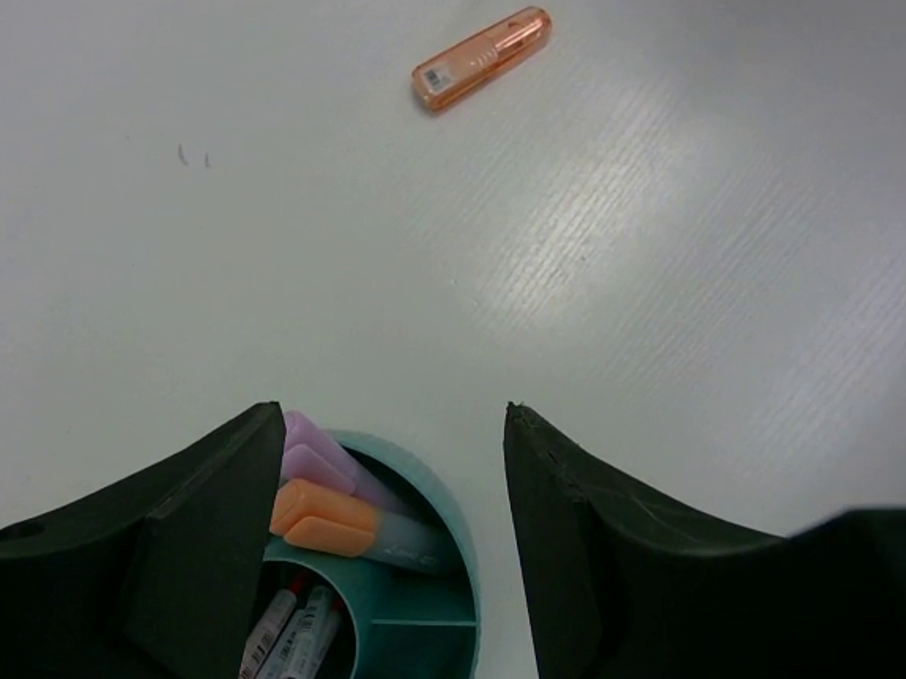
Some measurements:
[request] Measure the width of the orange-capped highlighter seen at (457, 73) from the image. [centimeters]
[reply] 2.5 centimeters
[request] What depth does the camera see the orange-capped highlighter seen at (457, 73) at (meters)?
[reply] 0.345 meters
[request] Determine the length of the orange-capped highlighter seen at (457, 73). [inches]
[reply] 3.4 inches
